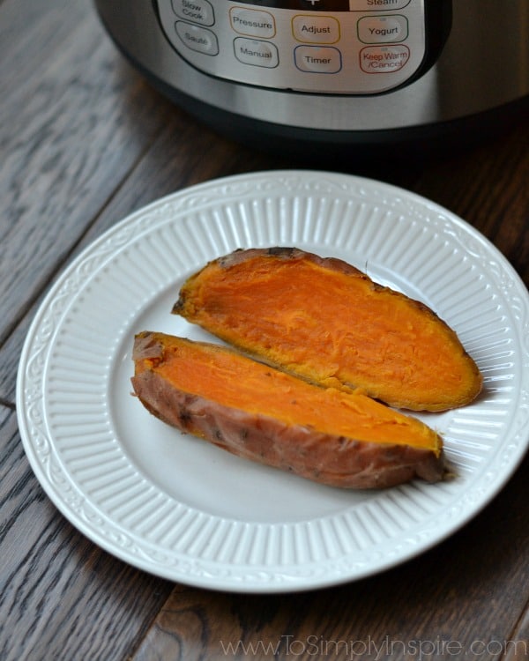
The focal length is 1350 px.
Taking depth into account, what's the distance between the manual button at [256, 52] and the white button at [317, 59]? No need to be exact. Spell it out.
three centimetres
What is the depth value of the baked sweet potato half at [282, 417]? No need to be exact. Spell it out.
fifty-eight centimetres
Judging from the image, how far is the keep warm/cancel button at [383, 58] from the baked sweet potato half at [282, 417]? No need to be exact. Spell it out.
eighteen centimetres
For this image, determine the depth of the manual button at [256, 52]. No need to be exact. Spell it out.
sixty-four centimetres
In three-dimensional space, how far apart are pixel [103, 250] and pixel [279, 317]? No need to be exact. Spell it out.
ten centimetres
